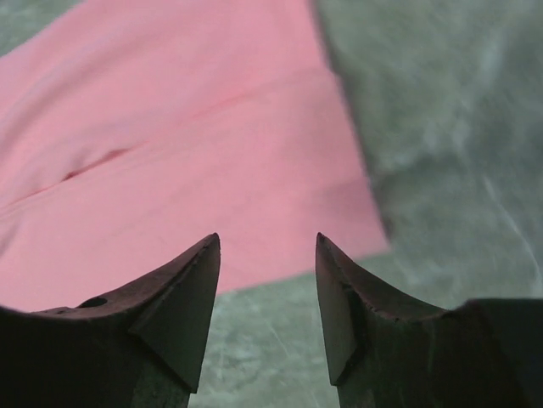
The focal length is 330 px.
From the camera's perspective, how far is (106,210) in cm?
25.1

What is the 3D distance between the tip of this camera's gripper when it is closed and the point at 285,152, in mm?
79

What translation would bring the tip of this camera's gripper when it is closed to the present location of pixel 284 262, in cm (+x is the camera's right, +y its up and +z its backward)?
(1.0, -2.2, -8.0)

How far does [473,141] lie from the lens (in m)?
0.187

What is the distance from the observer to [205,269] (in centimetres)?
12.2

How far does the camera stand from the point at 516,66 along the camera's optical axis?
0.570 ft

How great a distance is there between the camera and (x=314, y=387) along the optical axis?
0.818ft

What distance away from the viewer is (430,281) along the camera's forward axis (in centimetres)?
21.1

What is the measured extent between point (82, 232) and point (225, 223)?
121mm

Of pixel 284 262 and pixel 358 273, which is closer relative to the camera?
pixel 358 273

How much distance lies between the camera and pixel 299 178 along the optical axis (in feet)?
0.696

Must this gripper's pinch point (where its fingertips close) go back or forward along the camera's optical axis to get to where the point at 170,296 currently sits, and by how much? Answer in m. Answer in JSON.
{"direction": "back", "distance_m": 0.064}

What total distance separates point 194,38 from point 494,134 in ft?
0.607

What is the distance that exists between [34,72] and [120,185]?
101 mm

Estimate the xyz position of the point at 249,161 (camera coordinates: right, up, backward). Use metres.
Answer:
(-0.018, 0.027, -0.217)

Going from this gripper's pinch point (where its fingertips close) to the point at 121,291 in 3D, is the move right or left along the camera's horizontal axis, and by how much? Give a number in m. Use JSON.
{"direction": "left", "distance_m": 0.036}

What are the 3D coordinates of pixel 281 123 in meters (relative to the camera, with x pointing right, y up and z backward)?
(0.002, 0.049, -0.207)

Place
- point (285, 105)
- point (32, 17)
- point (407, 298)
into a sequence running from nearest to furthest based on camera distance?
point (407, 298)
point (285, 105)
point (32, 17)

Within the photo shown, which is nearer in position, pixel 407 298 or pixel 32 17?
pixel 407 298

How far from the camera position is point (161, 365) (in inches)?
3.11

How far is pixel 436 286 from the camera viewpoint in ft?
0.692

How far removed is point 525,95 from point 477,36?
4.1cm

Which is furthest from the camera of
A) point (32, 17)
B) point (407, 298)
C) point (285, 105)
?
point (32, 17)

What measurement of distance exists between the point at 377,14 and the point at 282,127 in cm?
8.0

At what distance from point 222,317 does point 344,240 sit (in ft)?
0.367

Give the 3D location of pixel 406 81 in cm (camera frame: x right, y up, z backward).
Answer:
(7.2, 6.8, -18.7)
